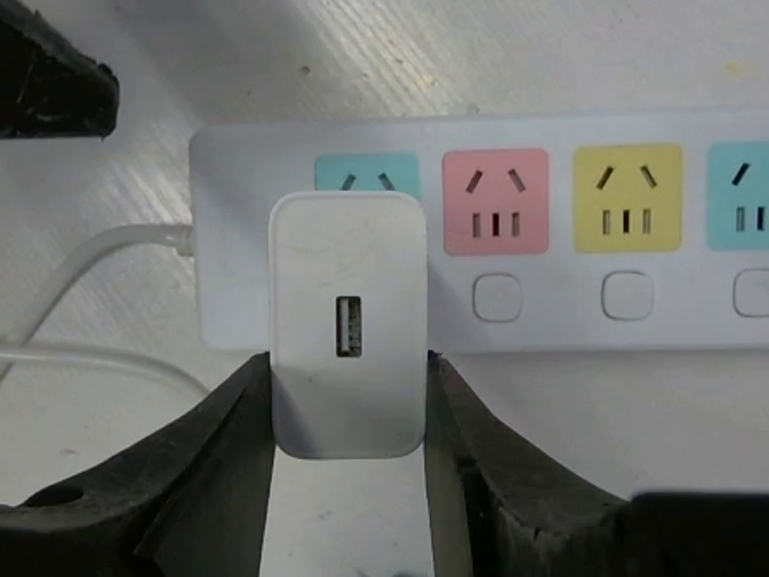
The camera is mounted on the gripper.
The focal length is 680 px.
compared to the power strip seen at (724, 229), the white charger plug seen at (347, 252) is more to the left in this shot.
In distance from the camera, the power strip seen at (724, 229) compared with the white charger plug seen at (347, 252) is farther.
